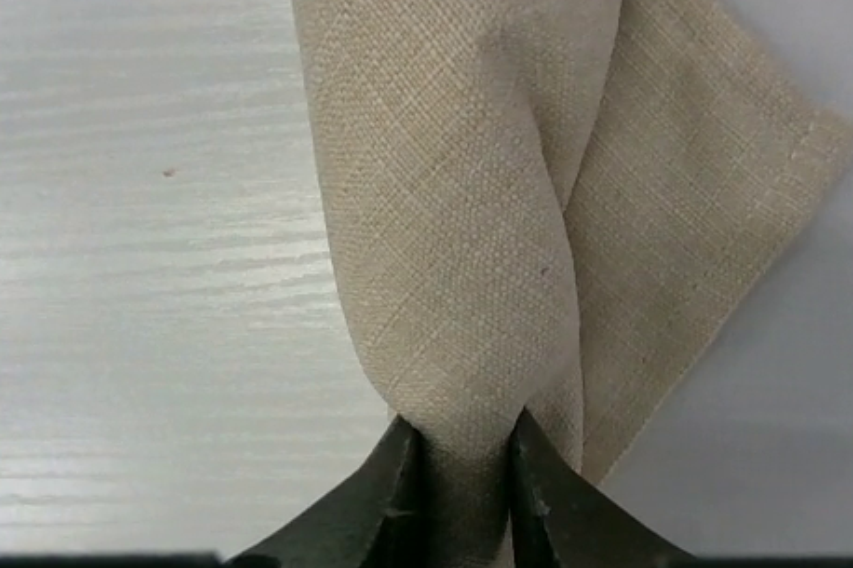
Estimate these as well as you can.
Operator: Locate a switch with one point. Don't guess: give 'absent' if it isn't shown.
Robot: absent
